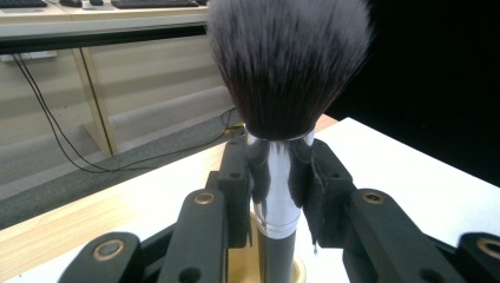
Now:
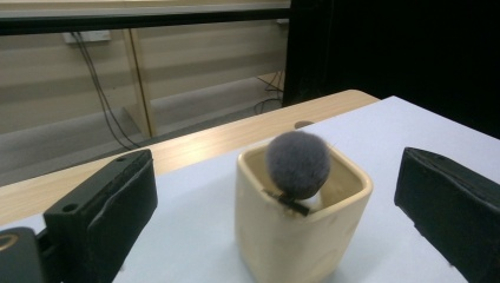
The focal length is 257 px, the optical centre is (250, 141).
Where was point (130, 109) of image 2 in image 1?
[87, 126]
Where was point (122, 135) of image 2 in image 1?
[76, 155]
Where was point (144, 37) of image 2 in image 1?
[96, 51]
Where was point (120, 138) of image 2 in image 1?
[75, 159]
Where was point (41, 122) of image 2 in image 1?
out of view
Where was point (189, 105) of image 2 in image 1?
[152, 118]
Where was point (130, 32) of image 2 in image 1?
[79, 48]
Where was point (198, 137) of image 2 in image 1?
[146, 181]
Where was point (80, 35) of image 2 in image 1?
[20, 54]
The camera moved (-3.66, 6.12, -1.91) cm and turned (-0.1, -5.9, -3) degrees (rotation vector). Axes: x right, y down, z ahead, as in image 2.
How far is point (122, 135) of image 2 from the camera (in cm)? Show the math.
Match in image 1: (76, 155)
Lens distortion: small
Corrected for the turn = (76, 155) rotated by (0.1, 5.9, 3) degrees = (112, 146)
Disparity in y = 146 - 135 = 11 px
Pixels from centre = 146 - 141 = 5 px
Depth = (focal length * move down - pixels from centre * move ahead) / disparity = (257 * 6.12 - 5 * (-1.91)) / 11 = (1572.84 - (-9.55)) / 11 = 1582.39 / 11 = 143.9 cm
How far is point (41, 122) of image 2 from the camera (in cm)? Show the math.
Match in image 1: out of view, so can't triangulate
Depth by eye ≈ 112.2 cm
